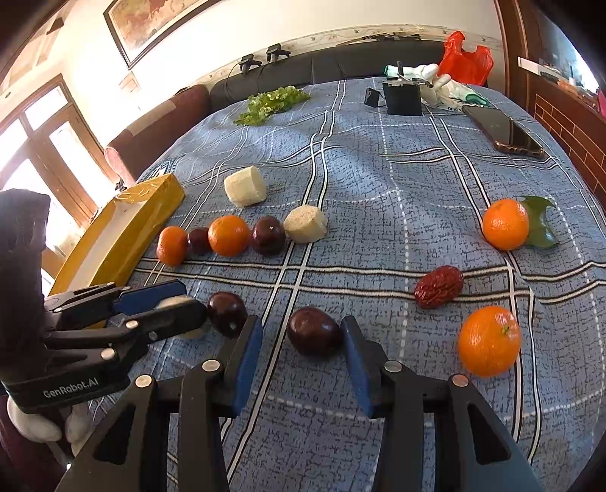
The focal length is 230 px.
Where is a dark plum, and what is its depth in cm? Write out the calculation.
Position in the image: (313, 331)
Opposite edges: (304, 355), (325, 312)
Apparent span = √((325 - 304)² + (355 - 312)²) = 48 px
Real span ≈ 2.4 cm
Distance from the camera = focal length · real span / apparent span = 230 · 2.4 / 48 = 11.5 cm
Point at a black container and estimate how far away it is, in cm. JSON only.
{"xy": [402, 97], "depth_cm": 24.3}
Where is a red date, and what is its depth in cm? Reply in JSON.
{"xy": [438, 287], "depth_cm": 10.6}
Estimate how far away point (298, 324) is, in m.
0.11
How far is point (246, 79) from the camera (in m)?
1.17
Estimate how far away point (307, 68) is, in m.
1.03
